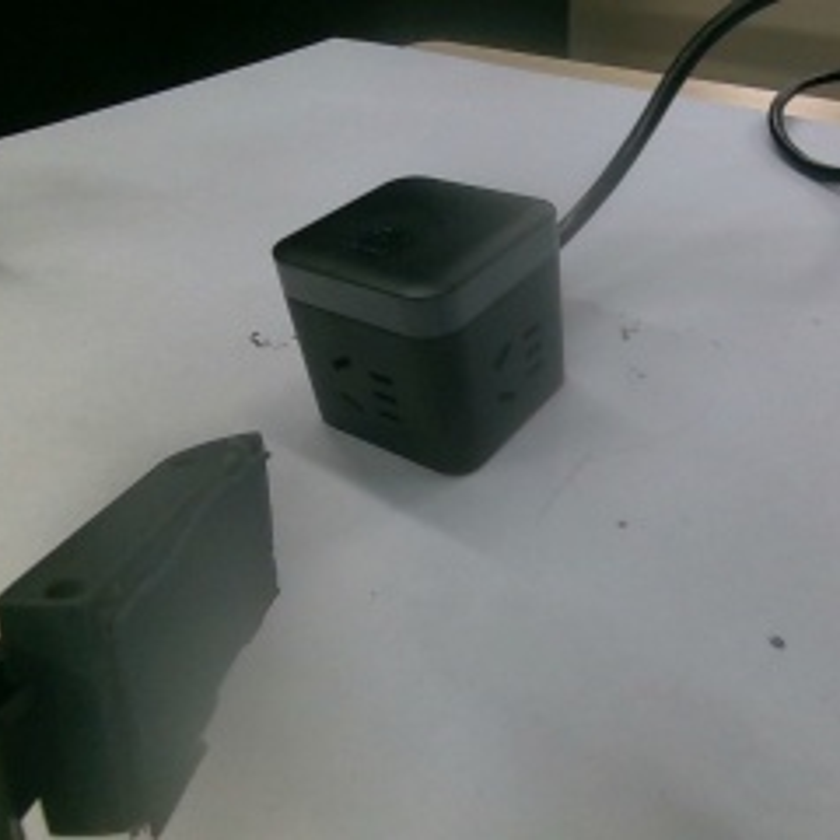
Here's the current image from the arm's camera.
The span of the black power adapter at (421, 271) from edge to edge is 71mm.
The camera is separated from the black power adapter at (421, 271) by 182mm.
